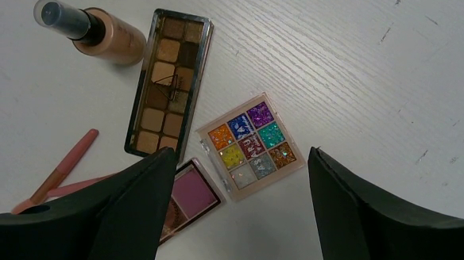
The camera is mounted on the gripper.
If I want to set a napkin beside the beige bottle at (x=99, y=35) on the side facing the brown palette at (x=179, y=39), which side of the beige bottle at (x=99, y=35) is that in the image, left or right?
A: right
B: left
A
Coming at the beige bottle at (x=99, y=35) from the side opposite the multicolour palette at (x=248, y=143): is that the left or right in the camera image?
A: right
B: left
B
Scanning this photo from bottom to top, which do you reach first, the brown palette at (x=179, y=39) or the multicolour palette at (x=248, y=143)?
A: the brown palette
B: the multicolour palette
B
